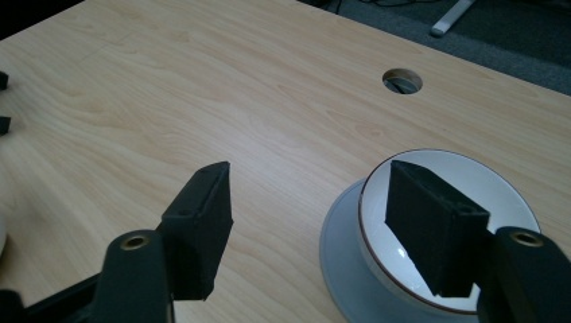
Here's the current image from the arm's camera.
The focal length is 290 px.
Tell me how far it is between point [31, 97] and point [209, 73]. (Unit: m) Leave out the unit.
0.232

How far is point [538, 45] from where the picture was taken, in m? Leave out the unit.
1.334

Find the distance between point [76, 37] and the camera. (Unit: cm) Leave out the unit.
45.0

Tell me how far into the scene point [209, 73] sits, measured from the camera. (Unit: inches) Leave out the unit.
15.3

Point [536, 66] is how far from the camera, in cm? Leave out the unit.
125.1

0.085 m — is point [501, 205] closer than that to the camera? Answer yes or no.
No

